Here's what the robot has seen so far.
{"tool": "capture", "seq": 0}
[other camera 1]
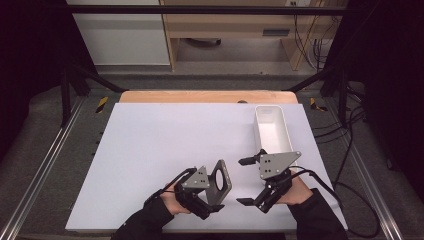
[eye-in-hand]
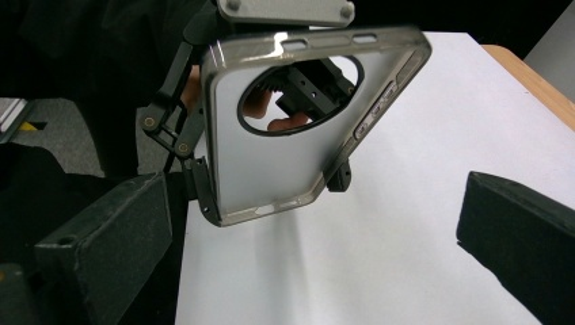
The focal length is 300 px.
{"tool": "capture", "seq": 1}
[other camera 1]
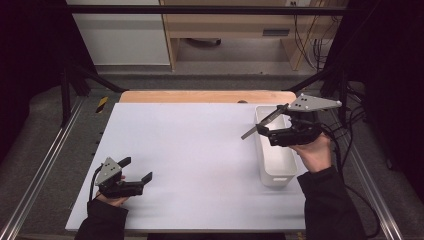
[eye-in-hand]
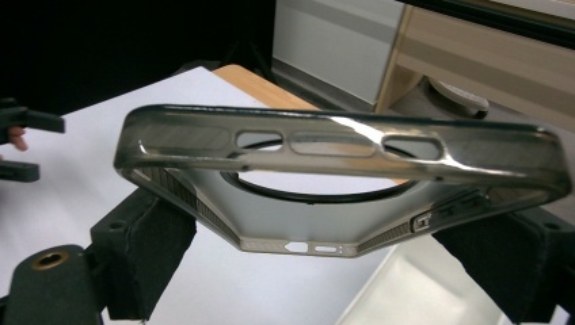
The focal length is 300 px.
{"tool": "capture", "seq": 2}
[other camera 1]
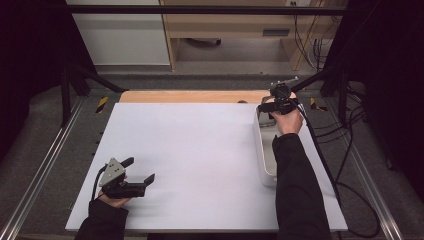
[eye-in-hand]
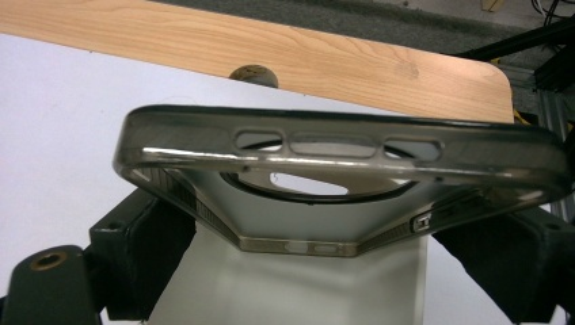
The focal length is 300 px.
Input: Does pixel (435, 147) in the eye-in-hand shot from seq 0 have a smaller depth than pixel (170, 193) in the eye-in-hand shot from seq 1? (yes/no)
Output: no
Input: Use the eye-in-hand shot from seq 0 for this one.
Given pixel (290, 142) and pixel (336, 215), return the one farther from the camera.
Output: pixel (336, 215)
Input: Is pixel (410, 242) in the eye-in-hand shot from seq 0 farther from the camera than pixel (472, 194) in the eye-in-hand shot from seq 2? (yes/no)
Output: yes
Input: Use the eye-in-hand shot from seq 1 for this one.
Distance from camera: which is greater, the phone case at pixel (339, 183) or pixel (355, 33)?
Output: pixel (355, 33)
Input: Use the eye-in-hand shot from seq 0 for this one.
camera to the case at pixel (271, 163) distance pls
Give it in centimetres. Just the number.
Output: 16.4
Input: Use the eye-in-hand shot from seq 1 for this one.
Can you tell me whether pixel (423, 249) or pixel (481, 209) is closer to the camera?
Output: pixel (481, 209)
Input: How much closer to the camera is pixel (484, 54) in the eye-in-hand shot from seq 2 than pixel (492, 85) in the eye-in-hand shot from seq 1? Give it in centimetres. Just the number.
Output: 22.9
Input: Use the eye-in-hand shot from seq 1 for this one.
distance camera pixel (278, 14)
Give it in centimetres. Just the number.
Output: 176.3
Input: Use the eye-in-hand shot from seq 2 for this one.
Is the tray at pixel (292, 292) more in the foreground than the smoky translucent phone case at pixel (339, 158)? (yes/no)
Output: no
